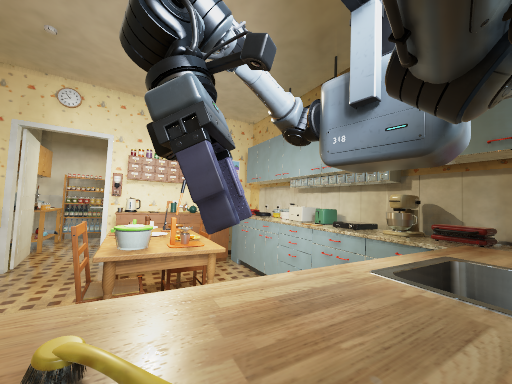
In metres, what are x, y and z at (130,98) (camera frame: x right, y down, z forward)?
(-2.174, -1.620, 3.789)

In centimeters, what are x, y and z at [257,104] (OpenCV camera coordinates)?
(2.7, -159.3, 398.1)

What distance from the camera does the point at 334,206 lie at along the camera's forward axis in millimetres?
2878

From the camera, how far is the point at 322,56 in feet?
8.639

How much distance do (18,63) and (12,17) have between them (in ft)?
3.679

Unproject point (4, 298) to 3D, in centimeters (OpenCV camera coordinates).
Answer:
(-262.7, 111.2, 228.4)

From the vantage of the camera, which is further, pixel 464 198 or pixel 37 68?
pixel 37 68

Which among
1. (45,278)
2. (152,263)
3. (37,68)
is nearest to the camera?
(152,263)

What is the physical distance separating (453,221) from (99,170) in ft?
23.670

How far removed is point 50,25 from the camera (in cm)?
232.9

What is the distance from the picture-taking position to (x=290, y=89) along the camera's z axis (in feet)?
11.042

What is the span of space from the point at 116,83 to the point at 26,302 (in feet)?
10.160

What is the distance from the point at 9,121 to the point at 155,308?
4.373 m

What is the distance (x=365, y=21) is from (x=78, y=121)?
4266mm

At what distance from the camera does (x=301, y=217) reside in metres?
2.821

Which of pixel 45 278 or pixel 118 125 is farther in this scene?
pixel 118 125

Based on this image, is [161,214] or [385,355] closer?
[385,355]

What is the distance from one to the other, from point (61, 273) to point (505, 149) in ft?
15.904

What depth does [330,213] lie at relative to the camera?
2609 mm

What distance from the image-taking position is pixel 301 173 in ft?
9.865

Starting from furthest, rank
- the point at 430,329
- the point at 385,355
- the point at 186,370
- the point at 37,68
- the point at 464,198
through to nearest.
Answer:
1. the point at 37,68
2. the point at 464,198
3. the point at 430,329
4. the point at 385,355
5. the point at 186,370

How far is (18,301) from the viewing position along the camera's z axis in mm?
2233

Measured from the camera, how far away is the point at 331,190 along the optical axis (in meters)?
2.937
